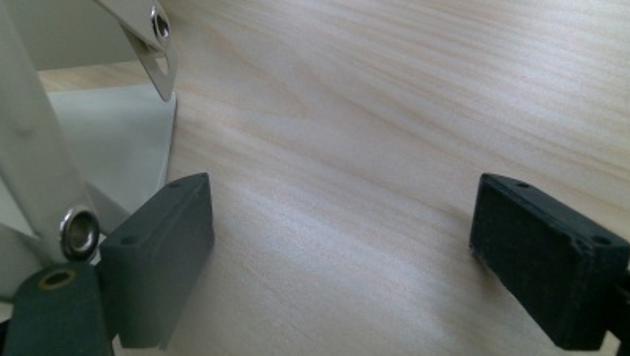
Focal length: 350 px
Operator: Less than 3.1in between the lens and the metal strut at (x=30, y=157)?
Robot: Yep
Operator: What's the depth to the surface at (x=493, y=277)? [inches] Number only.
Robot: 4.0
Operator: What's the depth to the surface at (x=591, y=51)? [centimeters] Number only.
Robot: 14.5
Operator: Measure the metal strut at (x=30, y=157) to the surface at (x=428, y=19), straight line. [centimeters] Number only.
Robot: 15.7
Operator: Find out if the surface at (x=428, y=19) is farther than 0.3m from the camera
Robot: Nope
